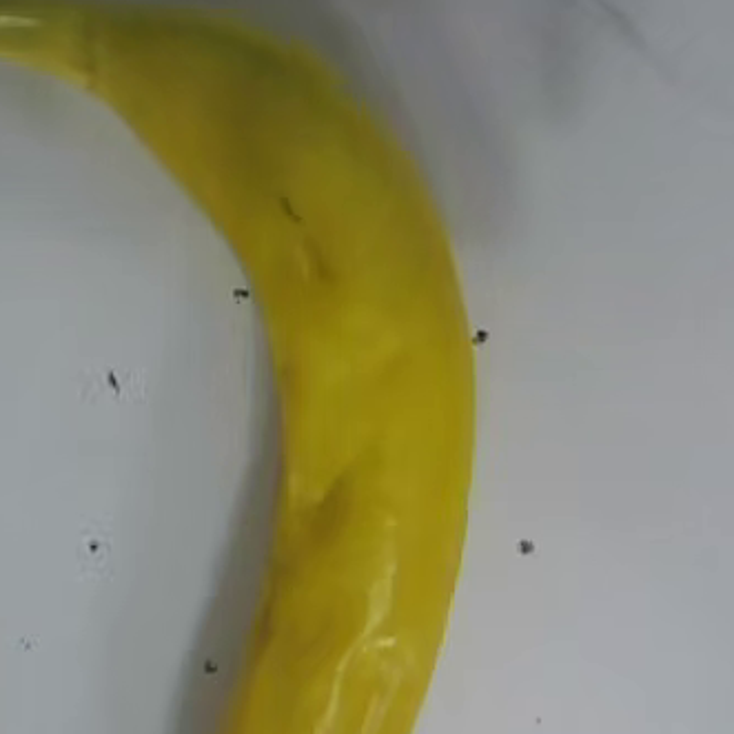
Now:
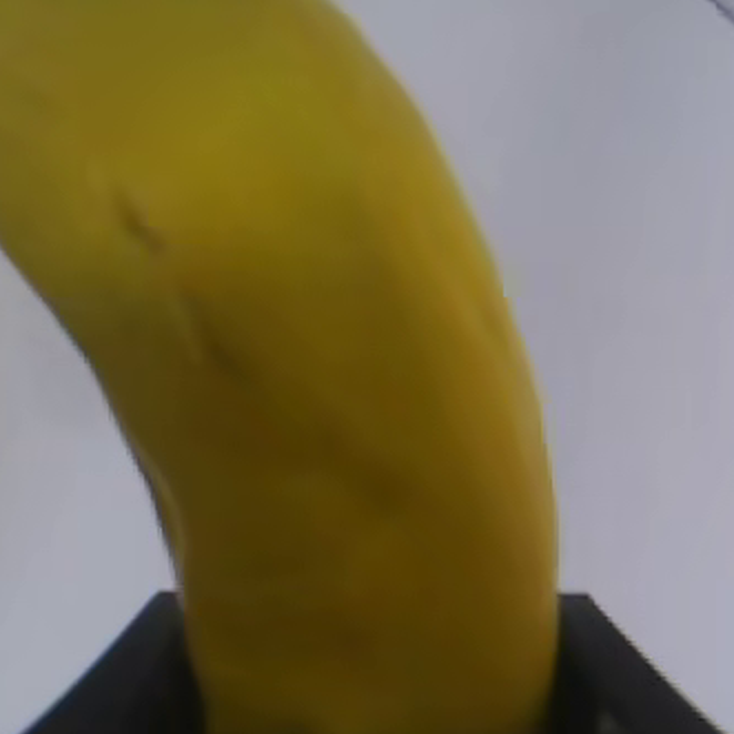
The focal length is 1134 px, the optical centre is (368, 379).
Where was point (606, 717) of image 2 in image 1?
on the gripper
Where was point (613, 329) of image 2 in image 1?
out of view
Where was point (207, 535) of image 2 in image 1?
moved
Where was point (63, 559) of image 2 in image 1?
out of view
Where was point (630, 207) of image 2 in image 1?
out of view
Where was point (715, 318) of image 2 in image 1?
out of view
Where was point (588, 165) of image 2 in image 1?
out of view
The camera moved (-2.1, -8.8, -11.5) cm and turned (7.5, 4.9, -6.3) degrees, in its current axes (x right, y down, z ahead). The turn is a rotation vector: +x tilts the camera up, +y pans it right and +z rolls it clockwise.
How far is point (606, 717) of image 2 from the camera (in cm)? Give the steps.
Match in image 1: it moves with the camera, so can't triangulate
Estimated depth ≈ 9.3 cm
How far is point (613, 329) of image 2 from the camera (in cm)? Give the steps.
Match in image 1: out of view, so can't triangulate
Estimated depth ≈ 34.4 cm
